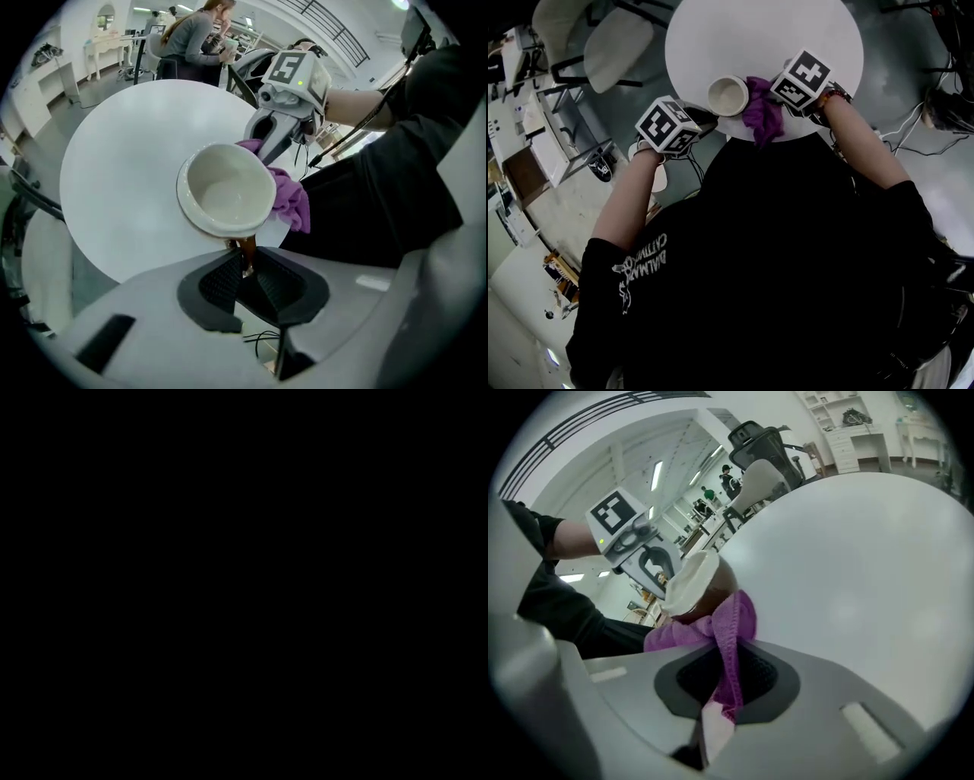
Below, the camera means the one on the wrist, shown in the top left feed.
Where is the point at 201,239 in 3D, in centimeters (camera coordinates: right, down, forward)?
(-6.1, 6.2, 13.9)

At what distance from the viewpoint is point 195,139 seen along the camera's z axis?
0.193 metres

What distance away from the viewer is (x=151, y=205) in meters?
0.122

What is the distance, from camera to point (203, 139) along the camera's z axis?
0.662 ft

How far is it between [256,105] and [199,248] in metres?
1.050

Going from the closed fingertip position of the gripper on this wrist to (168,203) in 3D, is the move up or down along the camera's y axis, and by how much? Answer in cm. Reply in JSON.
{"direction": "up", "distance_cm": 3.8}

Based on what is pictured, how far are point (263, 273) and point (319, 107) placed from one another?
0.215 metres

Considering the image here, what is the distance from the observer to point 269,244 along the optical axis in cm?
18.9

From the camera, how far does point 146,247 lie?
0.332 ft

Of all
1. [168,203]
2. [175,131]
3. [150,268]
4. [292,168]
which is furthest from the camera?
[292,168]

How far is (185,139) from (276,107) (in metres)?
0.163

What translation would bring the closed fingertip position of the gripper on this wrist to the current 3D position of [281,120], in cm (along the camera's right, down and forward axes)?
(4.3, -16.0, 4.1)

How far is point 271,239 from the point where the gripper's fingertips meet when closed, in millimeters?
97

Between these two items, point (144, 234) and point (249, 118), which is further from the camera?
point (249, 118)

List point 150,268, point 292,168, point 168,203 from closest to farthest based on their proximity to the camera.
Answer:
point 150,268 → point 168,203 → point 292,168

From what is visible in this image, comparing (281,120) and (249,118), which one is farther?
(249,118)

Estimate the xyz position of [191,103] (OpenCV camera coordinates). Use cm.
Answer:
(-13.3, -21.3, 22.0)

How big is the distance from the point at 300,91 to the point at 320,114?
4.9 centimetres

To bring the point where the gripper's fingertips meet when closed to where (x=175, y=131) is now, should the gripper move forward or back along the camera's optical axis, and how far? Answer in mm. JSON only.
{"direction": "forward", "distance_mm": 67}

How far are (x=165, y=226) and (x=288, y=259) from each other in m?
0.142

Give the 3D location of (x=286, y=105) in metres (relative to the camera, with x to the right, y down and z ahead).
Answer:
(0.056, -0.122, 0.134)

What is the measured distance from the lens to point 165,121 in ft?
0.564

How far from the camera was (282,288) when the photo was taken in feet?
0.232

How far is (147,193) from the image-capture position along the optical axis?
123 mm

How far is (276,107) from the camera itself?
15.1 cm

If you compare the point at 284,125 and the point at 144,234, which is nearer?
the point at 144,234

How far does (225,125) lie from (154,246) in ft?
0.892
